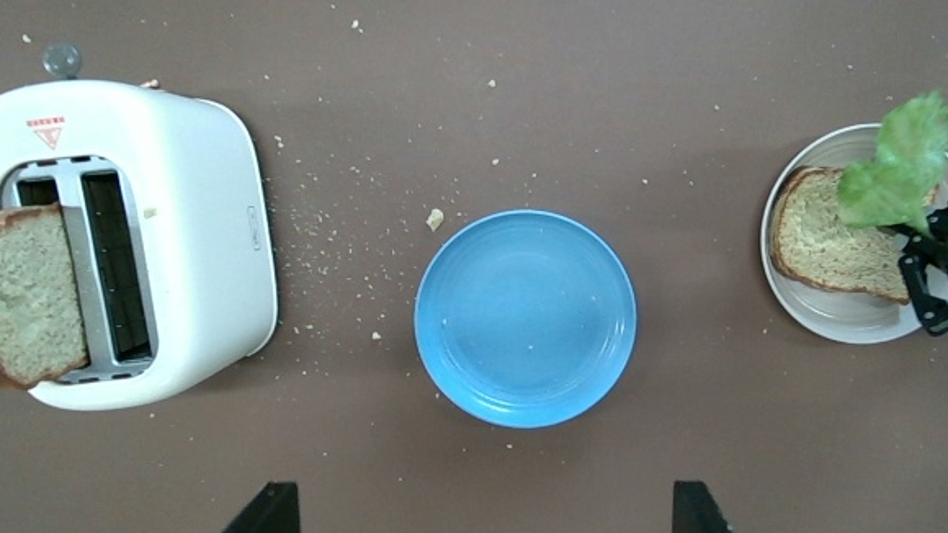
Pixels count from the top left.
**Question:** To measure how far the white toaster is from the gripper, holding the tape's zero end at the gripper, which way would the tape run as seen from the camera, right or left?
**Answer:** Left

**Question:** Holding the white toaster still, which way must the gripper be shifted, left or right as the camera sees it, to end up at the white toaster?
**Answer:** Left

